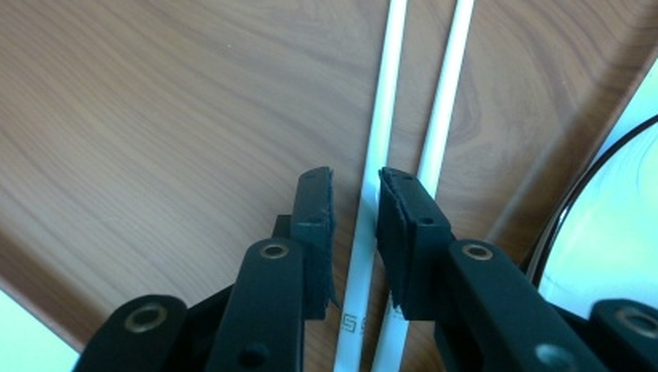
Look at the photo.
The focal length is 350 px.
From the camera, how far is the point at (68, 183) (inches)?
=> approximately 4.4 inches
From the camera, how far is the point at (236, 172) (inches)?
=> approximately 4.6 inches
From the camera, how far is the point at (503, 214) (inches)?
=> approximately 4.8 inches
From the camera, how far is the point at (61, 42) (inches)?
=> approximately 4.6 inches
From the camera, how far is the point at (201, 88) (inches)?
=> approximately 4.7 inches
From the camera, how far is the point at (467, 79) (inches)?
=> approximately 5.0 inches
